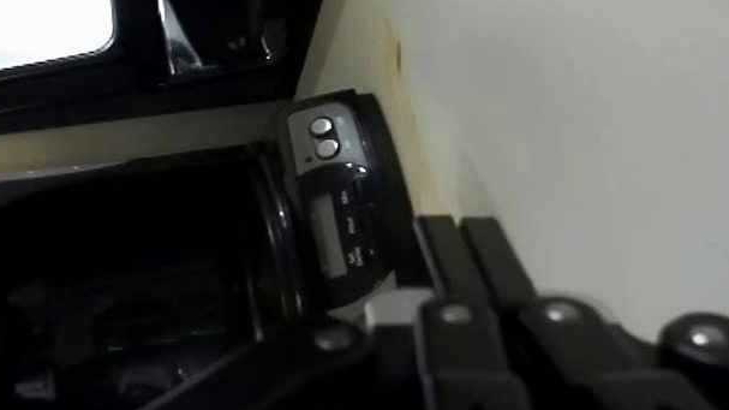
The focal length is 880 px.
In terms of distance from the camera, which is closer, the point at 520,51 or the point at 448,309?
the point at 448,309

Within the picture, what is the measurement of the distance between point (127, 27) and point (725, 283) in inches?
18.08

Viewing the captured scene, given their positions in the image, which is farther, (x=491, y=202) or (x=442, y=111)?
(x=442, y=111)

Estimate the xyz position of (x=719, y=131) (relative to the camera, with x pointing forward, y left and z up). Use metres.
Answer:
(0.189, -0.074, 0.016)

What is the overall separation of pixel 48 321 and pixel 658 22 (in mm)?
368

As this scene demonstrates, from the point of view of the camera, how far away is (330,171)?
1.330 ft

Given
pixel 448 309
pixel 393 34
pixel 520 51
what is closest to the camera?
pixel 448 309

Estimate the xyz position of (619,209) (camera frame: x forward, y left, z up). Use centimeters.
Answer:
(23.2, -6.5, -0.1)

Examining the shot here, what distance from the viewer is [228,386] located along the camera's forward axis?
0.357 feet

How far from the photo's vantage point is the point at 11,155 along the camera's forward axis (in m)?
0.639

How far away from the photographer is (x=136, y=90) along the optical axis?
1.933 feet

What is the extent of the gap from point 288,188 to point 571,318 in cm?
30.6

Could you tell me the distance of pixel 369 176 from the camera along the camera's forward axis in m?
0.401

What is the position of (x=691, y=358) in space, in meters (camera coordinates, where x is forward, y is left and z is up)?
(0.120, -0.042, -0.020)

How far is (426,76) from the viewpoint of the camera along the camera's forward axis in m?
0.357

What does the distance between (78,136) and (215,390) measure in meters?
0.569

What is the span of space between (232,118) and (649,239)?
1.531ft

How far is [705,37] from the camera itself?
0.190 metres

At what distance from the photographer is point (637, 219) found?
22.4 centimetres

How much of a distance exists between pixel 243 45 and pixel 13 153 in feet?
0.656

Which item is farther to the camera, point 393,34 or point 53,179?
point 53,179

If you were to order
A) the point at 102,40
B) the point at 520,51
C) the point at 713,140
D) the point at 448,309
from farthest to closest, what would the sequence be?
the point at 102,40
the point at 520,51
the point at 713,140
the point at 448,309

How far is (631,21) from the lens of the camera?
215 millimetres
